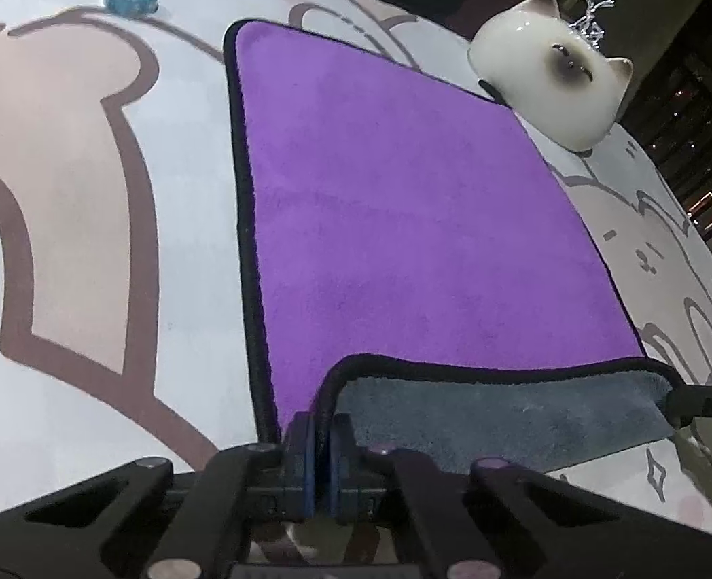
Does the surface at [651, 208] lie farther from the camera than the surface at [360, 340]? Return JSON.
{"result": true}
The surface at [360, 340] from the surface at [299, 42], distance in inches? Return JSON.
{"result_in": 9.4}
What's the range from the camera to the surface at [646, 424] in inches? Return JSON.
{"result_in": 10.5}
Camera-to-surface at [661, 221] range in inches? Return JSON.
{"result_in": 21.8}
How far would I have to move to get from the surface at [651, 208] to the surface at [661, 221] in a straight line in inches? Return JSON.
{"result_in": 0.8}
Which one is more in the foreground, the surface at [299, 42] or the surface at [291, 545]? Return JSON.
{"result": "surface at [291, 545]"}
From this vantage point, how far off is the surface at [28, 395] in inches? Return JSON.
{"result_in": 5.2}
